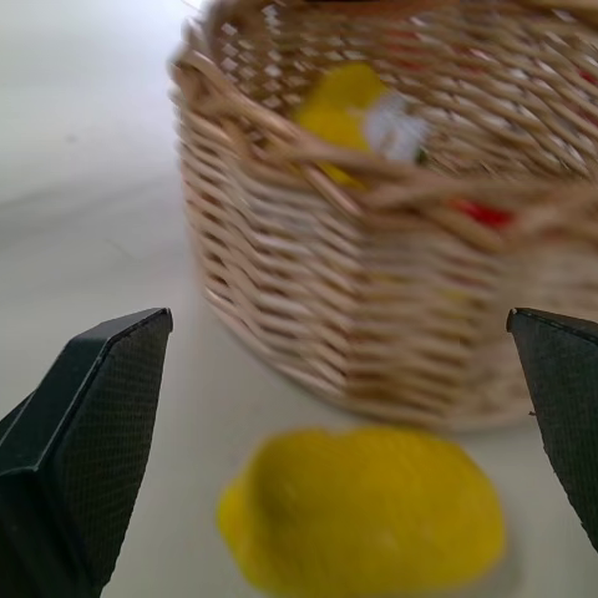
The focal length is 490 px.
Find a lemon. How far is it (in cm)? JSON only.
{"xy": [368, 511], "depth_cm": 11.9}
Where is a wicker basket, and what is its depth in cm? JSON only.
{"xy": [373, 292], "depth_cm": 14.0}
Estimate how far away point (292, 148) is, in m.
0.12
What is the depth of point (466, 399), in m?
0.16
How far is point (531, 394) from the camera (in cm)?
9.5
